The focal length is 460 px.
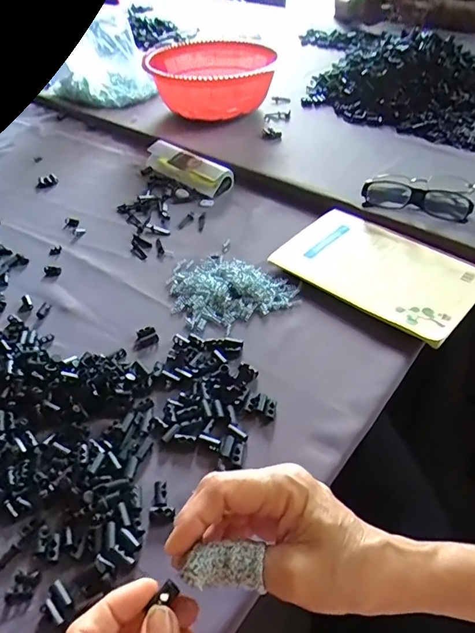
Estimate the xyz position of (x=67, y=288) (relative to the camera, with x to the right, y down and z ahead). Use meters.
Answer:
(-0.197, -0.032, 0.536)

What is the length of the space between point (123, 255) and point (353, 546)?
44.4 centimetres

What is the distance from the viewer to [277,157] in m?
0.767

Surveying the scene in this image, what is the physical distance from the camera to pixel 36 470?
1.185ft

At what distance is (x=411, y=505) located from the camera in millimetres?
426

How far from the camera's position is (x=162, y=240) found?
59.4 cm

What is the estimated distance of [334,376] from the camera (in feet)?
1.374

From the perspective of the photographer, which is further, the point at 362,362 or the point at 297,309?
the point at 297,309

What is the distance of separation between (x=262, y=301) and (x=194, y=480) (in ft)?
0.687

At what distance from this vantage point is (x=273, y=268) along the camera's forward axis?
0.533 m

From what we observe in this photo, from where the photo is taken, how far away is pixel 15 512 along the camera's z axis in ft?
1.119

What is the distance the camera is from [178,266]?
1.814 feet

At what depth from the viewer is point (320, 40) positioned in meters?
1.192

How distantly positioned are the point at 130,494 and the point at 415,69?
0.861 meters

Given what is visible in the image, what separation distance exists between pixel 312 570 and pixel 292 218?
0.483 meters

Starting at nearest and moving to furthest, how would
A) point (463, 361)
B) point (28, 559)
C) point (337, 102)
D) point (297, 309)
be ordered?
1. point (28, 559)
2. point (297, 309)
3. point (463, 361)
4. point (337, 102)

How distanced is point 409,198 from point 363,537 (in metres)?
0.457

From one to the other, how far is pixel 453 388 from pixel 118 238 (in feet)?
1.686

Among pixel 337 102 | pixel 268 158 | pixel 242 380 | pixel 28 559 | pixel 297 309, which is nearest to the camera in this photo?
pixel 28 559

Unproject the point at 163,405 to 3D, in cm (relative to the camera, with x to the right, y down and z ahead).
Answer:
(-6.4, 7.7, 40.2)

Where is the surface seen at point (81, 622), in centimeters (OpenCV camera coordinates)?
(-7.5, 14.8, 22.4)

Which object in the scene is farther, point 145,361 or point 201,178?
point 201,178
